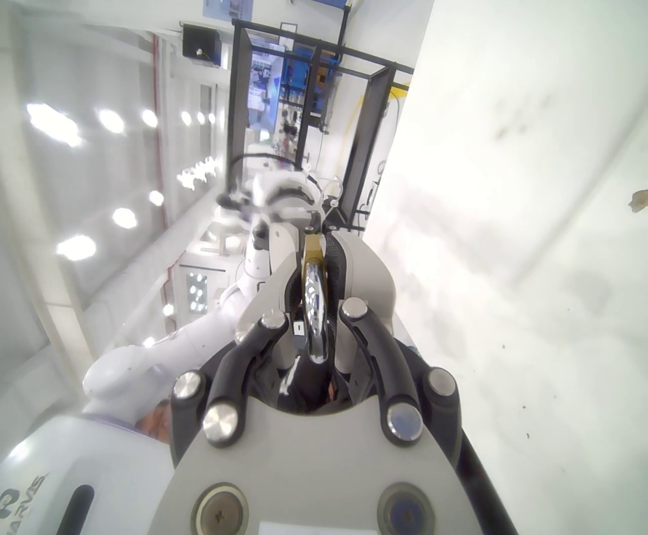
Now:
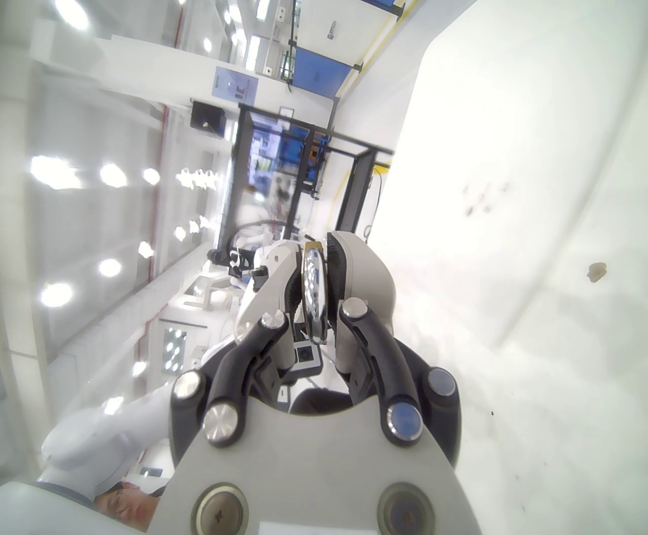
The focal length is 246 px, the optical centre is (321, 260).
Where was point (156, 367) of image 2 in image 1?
[183, 308]
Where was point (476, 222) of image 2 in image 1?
[508, 146]
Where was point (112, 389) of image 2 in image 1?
[145, 329]
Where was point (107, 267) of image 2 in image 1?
[122, 218]
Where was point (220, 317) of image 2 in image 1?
[236, 261]
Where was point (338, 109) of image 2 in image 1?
[350, 20]
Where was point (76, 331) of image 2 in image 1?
[104, 279]
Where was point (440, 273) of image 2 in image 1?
[461, 207]
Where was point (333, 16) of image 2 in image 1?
out of view
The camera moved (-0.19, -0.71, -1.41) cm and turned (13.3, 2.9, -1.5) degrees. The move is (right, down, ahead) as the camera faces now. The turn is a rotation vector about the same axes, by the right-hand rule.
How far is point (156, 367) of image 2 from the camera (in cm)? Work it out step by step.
Same point in image 1: (183, 308)
Lens distortion: small
Without the rotation = (183, 308) rotated by (-13.3, -2.9, 1.5) degrees = (152, 370)
Disparity in x = 152 − 156 = -4 px, too small to triangulate
Depth by eye ≈ 452.3 cm
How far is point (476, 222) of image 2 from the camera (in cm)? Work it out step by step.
Same point in image 1: (508, 146)
Lens distortion: too large to triangulate
Depth by eye ≈ 26.9 cm
